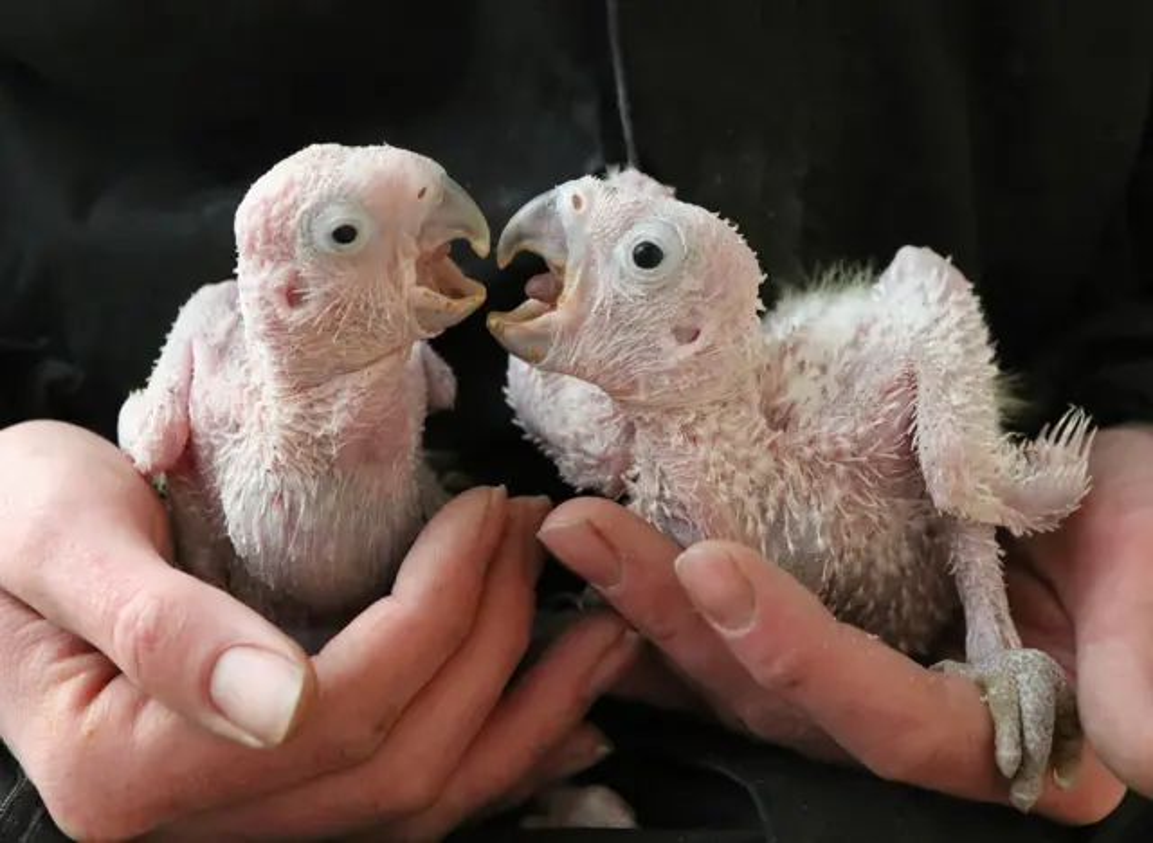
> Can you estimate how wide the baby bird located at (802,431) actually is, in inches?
2.4 inches
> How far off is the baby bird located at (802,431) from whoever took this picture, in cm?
30.7 centimetres
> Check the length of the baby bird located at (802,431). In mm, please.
120 millimetres
